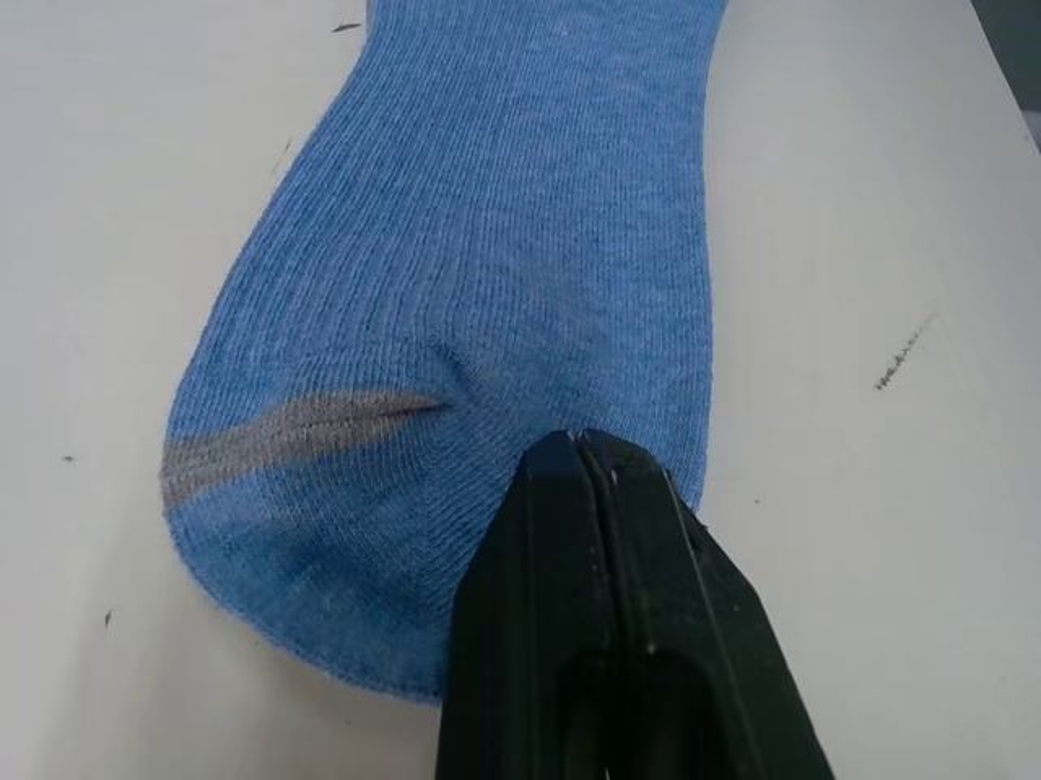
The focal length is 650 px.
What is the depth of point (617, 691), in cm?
5.8
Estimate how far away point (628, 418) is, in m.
0.103
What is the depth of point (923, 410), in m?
0.128
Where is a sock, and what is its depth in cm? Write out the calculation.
Location: (467, 277)
Edge pixels: (202, 338), (709, 355)
Span in pixels = √((709 − 202)² + (355 − 338)²) = 507 px
Physical span ≈ 8.3 cm
Distance = focal length × physical span / span in pixels = 650 × 8.3 / 507 = 10.6 cm
